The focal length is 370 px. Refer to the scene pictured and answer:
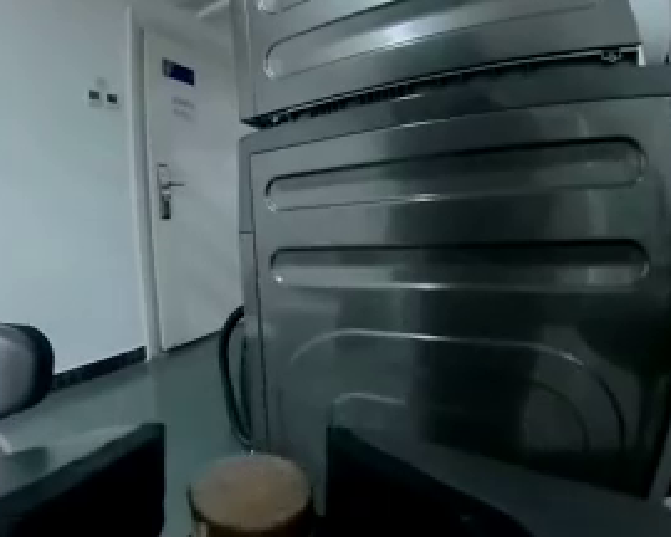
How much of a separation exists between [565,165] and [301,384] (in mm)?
390

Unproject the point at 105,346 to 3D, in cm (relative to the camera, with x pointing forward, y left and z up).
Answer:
(164.8, 114.1, -41.8)

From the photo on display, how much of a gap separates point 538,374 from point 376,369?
0.17m

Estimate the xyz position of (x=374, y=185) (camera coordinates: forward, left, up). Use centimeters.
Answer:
(41.5, -4.4, 9.1)

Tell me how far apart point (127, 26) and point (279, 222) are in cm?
208.0

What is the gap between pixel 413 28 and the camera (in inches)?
14.40

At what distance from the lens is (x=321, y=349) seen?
470 mm

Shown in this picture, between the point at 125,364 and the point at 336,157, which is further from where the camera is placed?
the point at 125,364

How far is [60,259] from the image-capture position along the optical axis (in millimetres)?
1432

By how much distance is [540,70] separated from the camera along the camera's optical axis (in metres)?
0.33

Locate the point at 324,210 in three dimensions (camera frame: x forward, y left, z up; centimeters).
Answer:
(44.3, 1.2, 6.9)

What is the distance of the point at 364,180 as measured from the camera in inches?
16.49

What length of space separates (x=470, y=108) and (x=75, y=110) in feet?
6.12

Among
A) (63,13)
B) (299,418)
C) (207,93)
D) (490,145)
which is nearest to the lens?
(490,145)

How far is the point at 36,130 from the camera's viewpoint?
50.33 inches

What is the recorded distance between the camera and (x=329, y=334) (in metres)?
0.46

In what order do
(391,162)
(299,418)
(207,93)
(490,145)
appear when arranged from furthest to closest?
(207,93) > (299,418) > (391,162) > (490,145)

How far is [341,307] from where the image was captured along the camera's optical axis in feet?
1.48

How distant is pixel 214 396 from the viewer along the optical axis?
1.51m

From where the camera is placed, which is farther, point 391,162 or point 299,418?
point 299,418

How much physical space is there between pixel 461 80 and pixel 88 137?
1.83 m

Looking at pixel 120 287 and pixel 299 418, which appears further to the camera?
pixel 120 287

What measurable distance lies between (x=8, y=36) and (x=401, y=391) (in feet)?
6.67
